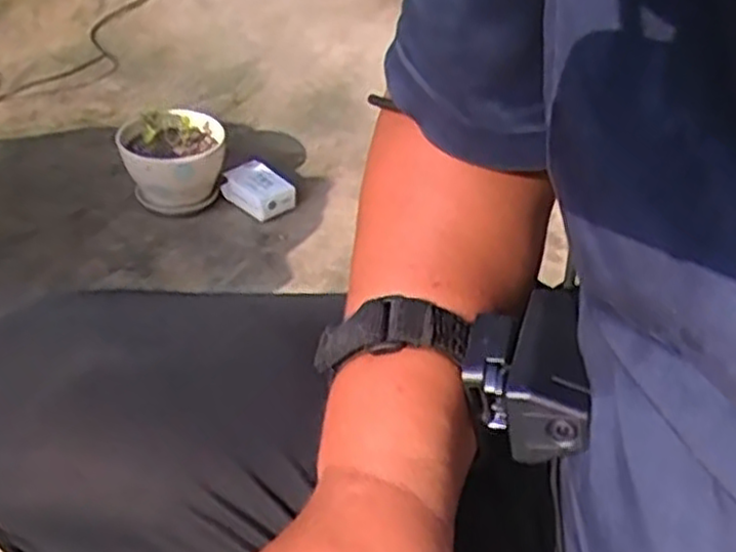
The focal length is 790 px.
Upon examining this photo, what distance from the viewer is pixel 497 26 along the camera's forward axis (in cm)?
27.9

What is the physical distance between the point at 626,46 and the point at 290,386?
0.672 ft

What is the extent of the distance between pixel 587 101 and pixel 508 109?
0.095 m

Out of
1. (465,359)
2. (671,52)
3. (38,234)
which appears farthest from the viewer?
(38,234)

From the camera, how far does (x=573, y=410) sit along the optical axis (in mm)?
269

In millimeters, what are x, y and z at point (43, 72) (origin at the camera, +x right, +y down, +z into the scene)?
(-607, -382, 1485)

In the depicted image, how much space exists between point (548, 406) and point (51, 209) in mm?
1078

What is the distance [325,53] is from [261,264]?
53.5 centimetres

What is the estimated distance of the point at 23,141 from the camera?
1.344 meters

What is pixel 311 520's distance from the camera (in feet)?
0.830

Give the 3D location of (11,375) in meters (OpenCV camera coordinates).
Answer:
(-0.155, 0.043, 0.346)

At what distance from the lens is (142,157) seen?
1.191m

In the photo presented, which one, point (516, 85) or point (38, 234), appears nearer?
point (516, 85)

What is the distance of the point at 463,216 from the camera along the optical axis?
1.077ft

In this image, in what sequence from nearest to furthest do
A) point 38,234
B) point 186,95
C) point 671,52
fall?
1. point 671,52
2. point 38,234
3. point 186,95

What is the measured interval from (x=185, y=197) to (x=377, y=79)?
0.498 m

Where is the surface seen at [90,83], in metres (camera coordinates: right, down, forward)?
(-0.510, -0.354, 1.458)

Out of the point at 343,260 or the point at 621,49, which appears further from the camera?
the point at 343,260

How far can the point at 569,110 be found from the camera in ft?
0.731

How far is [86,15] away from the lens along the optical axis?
155.0cm

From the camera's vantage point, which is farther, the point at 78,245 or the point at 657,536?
the point at 78,245

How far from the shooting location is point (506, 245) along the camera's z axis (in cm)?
33.8

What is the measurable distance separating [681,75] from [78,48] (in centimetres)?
152.0
